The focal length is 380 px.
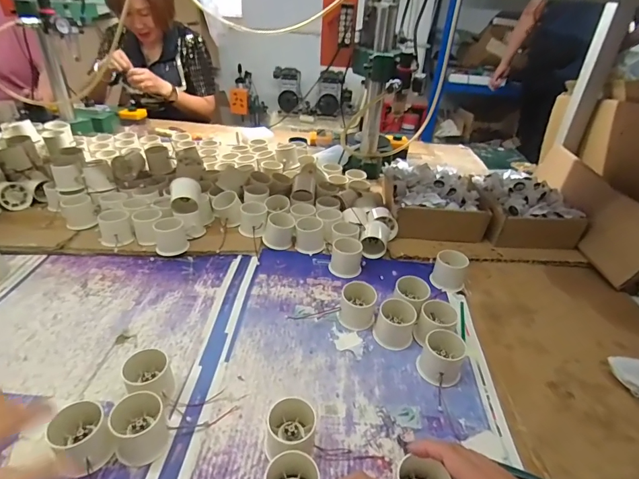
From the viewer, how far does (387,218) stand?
2.415 ft

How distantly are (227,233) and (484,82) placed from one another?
2.433 meters

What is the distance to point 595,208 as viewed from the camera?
29.84 inches

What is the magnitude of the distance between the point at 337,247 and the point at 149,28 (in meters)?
1.215

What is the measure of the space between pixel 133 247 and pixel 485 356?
60.7 centimetres

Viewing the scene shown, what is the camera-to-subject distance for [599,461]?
1.388 feet

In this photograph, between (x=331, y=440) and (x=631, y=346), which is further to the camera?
(x=631, y=346)

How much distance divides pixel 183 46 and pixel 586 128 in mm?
1384

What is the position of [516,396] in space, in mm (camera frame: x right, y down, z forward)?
(252, 201, 483)

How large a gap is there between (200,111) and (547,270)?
134.7 cm

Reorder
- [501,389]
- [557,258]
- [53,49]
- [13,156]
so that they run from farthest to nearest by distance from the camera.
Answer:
[53,49], [13,156], [557,258], [501,389]

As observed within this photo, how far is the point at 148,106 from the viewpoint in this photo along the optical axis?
1474 millimetres

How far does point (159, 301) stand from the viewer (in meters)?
0.588

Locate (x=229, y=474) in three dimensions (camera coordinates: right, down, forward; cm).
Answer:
(-9.3, 24.3, 39.0)

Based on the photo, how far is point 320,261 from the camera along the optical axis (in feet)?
2.271

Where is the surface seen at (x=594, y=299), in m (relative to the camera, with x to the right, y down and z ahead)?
(0.471, 0.102, 0.648)

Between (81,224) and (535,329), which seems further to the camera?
(81,224)

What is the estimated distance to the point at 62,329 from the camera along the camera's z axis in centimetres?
54.1

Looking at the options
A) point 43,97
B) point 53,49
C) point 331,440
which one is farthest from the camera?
point 43,97

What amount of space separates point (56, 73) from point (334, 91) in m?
1.979

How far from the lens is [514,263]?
71.4 cm

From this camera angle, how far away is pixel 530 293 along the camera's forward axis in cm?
64.5

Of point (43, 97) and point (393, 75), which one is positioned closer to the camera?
point (393, 75)
